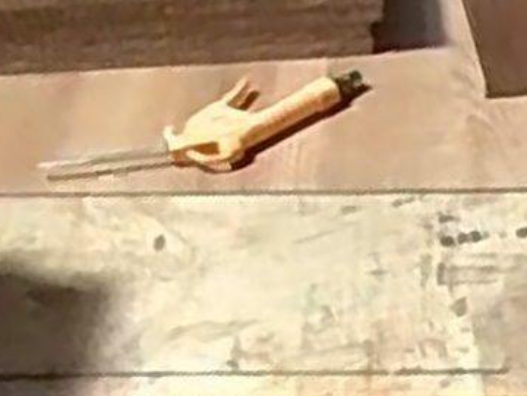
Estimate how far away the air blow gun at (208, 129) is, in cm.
86.9
